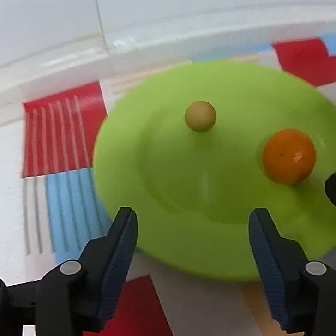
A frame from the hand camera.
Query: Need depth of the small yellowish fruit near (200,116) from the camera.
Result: 23.8 cm
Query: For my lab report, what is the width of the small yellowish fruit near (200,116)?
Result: 2.7 cm
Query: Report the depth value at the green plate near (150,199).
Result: 19.3 cm
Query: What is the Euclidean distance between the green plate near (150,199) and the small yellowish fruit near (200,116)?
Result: 8.4 cm
